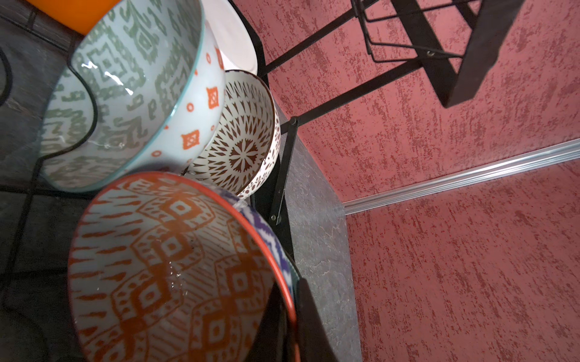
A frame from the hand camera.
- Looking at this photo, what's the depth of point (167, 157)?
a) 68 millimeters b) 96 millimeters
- b
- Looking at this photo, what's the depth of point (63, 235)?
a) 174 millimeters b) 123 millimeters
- b
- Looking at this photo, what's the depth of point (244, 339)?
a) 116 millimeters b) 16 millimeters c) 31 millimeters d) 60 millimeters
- a
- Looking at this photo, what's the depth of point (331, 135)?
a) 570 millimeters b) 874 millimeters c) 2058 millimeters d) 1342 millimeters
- a
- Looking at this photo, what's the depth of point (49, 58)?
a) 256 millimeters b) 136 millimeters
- b
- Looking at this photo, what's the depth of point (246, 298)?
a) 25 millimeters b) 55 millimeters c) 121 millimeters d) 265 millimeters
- c
